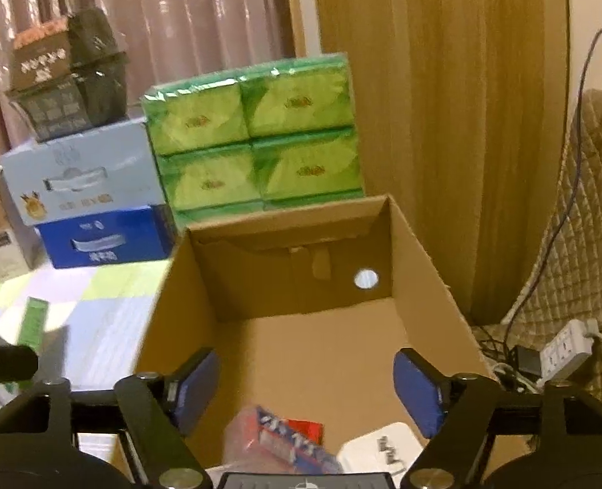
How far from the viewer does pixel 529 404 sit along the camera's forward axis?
77 millimetres

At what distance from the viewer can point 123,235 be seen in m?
0.62

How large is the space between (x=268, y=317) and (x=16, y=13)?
1.66 meters

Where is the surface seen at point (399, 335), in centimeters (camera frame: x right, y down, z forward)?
(10.4, 9.5, 43.6)

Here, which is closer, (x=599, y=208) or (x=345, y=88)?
(x=345, y=88)

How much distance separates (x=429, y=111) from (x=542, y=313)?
46.4 cm

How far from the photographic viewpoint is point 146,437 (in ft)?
0.22

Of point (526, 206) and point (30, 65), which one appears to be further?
point (526, 206)

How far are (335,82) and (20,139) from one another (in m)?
1.58

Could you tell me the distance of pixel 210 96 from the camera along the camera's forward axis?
50.5 centimetres

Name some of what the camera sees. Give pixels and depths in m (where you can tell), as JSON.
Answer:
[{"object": "power strip", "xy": [564, 344], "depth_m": 0.624}, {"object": "cardboard box", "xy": [414, 287]}, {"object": "white plug adapter", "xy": [381, 448], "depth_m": 0.283}]

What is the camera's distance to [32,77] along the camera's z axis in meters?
0.49

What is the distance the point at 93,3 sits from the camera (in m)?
1.27

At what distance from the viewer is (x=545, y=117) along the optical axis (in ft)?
2.46

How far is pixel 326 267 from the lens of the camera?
1.501ft

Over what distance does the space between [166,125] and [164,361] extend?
1.091ft

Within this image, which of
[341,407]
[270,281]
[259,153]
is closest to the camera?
[341,407]

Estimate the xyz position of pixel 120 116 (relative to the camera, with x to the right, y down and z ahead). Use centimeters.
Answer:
(-26.8, -19.1, 57.6)
